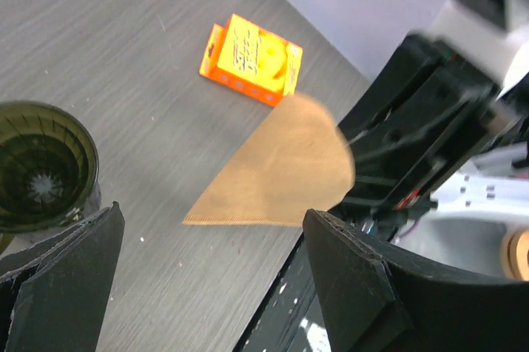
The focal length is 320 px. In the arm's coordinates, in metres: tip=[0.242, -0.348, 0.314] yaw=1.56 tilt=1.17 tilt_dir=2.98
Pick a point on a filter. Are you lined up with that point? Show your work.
Filter: at (285, 167)
Spot straight below the gripper: (142, 248)
Gap right in the picture ≈ 0.048 m
Gap up in the picture ≈ 0.032 m
Picture right, in the arm's axes = (cos(yaw), sin(yaw)) = (cos(1.56), sin(1.56)) = (0.011, 1.000)
Picture up, in the arm's axes = (-sin(yaw), cos(yaw)) = (-1.000, 0.011)
Move = gap right · picture right + gap up · picture up = 0.048 · (0.011, 1.000) + 0.032 · (-1.000, 0.011) = (-0.031, 0.048) m
Target = tip + move = (0.242, -0.348) + (-0.031, 0.048) = (0.211, -0.300) m
Distance to move = √((-0.031)² + 0.048²) = 0.057 m
Lined up (within 0.02 m)? 0.057 ≥ 0.02, so no
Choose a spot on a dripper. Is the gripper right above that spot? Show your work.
Dripper: at (19, 174)
Spot straight below the gripper: (142, 248)
Gap right in the picture ≈ -0.129 m
Gap up in the picture ≈ 0.059 m
Picture right, in the arm's axes = (cos(yaw), sin(yaw)) = (cos(1.56), sin(1.56)) = (0.011, 1.000)
Picture up, in the arm's axes = (-sin(yaw), cos(yaw)) = (-1.000, 0.011)
Move = gap right · picture right + gap up · picture up = -0.129 · (0.011, 1.000) + 0.059 · (-1.000, 0.011) = (-0.060, -0.128) m
Target = tip + move = (0.242, -0.348) + (-0.060, -0.128) = (0.182, -0.476) m
Distance to move = √((-0.060)² + (-0.128)²) = 0.141 m
Lined up (within 0.02 m)? 0.141 ≥ 0.02, so no
